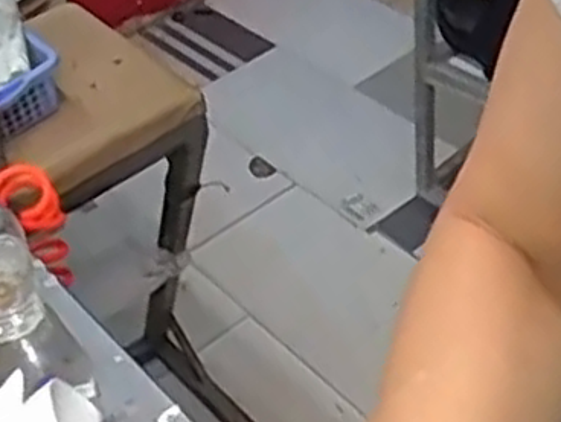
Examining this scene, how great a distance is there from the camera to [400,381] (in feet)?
1.17

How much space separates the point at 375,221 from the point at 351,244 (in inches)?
2.80

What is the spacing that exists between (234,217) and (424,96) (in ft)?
1.64

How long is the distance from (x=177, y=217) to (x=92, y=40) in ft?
0.85

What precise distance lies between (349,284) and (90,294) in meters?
0.64

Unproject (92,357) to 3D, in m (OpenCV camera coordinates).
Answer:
(-0.138, 0.107, 0.713)

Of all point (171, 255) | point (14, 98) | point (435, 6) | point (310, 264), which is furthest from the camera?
point (310, 264)

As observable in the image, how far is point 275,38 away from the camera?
264.9cm

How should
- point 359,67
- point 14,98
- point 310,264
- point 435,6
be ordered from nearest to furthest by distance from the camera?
1. point 14,98
2. point 435,6
3. point 310,264
4. point 359,67

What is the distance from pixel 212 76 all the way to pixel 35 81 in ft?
4.99

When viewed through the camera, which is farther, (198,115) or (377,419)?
(198,115)

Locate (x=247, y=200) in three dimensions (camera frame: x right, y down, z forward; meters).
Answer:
(-0.070, -0.023, 2.081)

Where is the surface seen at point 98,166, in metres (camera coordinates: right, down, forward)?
(-0.192, -0.046, 1.014)

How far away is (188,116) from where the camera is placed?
105.3cm

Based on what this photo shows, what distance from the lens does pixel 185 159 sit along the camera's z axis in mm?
1167

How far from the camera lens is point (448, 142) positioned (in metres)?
1.85

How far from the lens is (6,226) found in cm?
71.7

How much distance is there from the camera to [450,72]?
1.66 meters

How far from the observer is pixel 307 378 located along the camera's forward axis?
1.75 metres

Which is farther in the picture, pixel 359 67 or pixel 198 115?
pixel 359 67

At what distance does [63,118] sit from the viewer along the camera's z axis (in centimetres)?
104.6

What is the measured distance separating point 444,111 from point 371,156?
0.32 meters

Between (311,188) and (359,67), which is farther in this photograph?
(359,67)
